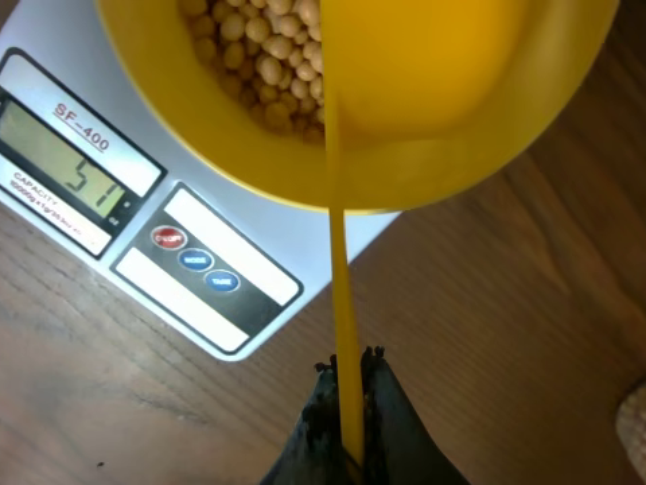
Q1. Note to self: check how much farther the surface at (411, 302) is from the camera than the surface at (193, 116). Use a full sentence.
A1. Relative to the camera, the surface at (411, 302) is deeper than the surface at (193, 116) by 10.2 cm.

Q2. Straight-line distance, the surface at (548, 113) to the surface at (155, 193)? Use a full sentence.
A2. Measured point to point, the surface at (548, 113) and the surface at (155, 193) are 14.3 cm apart.

Q3. Is it the case that the surface at (191, 445) is closer to the camera than the surface at (548, 113)?
A3. No

Q4. What's the range from the camera to the surface at (273, 429)? Use a full sentence.
A4. From the viewpoint of this photo, the surface at (273, 429) is 24.3 cm away.

Q5. So how far away from us is the surface at (155, 193) in this picture? Use a full sentence.
A5. The scene depth at the surface at (155, 193) is 17.7 cm.

Q6. What's the depth to the surface at (308, 433)? Use a full sentence.
A6. From the lens, the surface at (308, 433) is about 6.6 cm away.

